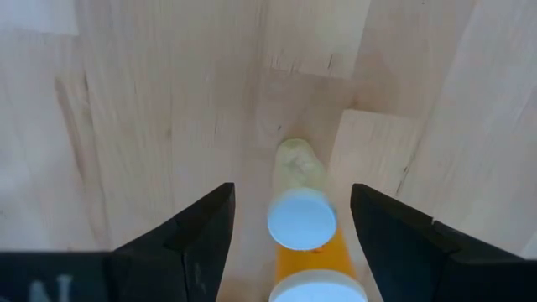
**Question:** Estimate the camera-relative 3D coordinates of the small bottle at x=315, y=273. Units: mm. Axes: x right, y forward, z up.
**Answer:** (20, 114, -53)

